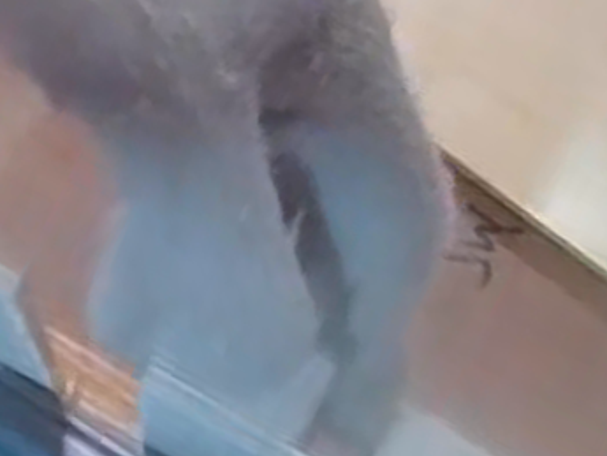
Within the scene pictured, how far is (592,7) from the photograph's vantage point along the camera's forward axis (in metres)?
0.544

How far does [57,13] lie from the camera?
238mm

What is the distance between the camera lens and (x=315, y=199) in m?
0.283

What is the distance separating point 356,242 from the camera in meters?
0.286

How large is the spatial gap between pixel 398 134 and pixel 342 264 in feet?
0.100

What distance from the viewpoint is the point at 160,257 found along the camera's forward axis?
25.9 cm

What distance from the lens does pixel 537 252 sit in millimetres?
511

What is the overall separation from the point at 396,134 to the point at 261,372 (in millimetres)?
56

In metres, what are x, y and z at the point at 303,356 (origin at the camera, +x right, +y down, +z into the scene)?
(0.000, 0.024, 0.264)

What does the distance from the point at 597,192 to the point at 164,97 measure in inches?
11.99

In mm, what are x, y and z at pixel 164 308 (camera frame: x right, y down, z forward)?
(-27, 16, 265)

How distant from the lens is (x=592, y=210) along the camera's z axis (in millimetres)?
510

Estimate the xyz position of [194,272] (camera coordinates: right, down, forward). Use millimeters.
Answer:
(-21, 8, 256)

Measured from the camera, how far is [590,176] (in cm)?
51.6

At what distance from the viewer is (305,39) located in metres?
0.264

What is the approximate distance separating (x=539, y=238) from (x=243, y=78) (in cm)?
27.8
